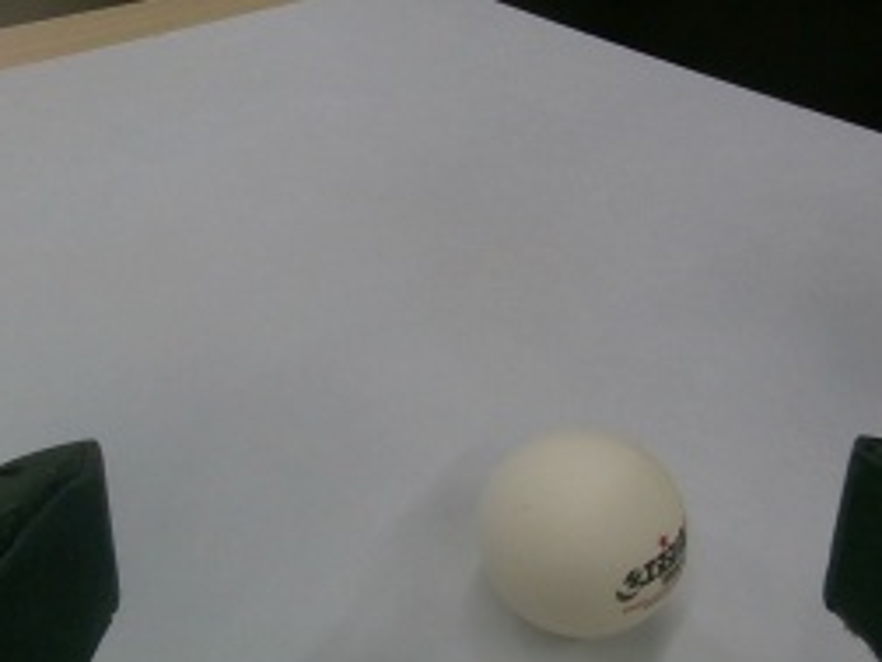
(1) will need to grip the ball, how wide is it
(in cm) Tell me briefly.
Solution: Something like 3.6 centimetres.
(2) Estimate how far from the lens the ball is. (in cm) Tell me briefly.
Solution: Its depth is about 13.2 centimetres.
